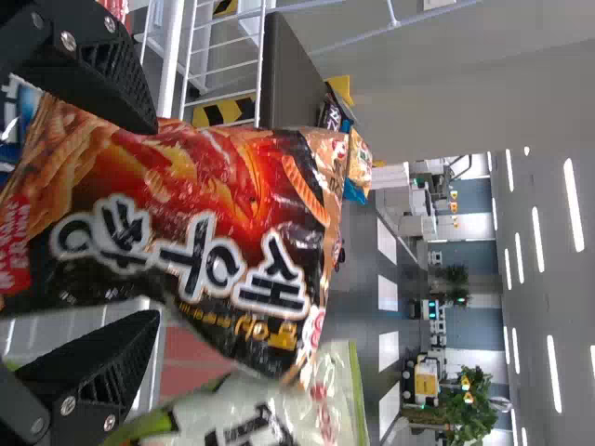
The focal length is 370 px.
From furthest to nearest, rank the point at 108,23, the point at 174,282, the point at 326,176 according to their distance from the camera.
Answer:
the point at 326,176 → the point at 174,282 → the point at 108,23

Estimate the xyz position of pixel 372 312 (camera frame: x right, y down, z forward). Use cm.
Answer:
(98.9, 129.0, 512.7)

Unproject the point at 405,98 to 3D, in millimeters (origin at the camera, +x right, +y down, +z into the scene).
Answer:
(430, -504, 1507)

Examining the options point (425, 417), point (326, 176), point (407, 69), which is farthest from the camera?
point (425, 417)

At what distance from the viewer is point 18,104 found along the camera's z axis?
0.818ft

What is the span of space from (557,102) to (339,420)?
1.709 m

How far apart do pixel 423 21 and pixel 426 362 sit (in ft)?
22.425

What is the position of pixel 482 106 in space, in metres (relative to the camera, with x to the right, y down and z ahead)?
(0.751, -0.478, 1.515)

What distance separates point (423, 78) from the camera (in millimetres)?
1381

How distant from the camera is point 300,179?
224 mm

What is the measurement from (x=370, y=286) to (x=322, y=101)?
415.3 cm

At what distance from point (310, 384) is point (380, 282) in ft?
18.497

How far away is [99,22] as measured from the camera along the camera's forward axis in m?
0.115

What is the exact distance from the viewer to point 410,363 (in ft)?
23.035

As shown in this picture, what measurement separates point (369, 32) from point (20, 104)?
141.2cm

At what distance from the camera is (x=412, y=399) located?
667.5cm

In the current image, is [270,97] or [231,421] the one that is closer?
[231,421]

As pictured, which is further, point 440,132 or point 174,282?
point 440,132

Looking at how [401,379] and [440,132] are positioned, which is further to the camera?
[401,379]

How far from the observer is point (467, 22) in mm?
1318

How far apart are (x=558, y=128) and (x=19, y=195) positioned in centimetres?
197.1

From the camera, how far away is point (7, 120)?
0.811 ft

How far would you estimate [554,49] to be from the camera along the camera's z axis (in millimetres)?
1227
